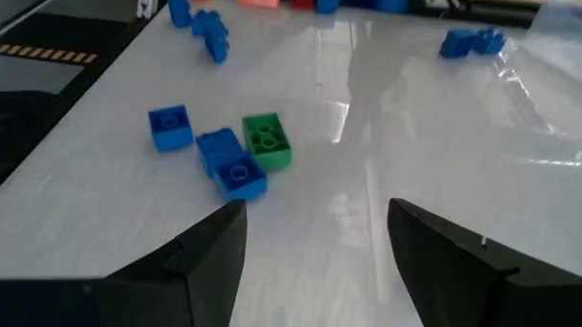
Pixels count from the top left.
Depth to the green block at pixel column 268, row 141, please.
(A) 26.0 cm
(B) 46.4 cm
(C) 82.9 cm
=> A
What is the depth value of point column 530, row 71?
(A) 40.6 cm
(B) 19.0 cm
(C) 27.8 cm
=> A
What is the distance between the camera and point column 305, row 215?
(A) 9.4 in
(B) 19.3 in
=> A
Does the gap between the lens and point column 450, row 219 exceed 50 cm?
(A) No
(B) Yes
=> A
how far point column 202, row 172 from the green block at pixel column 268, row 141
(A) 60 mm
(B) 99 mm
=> A
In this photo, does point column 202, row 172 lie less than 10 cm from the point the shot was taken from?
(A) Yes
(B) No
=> B
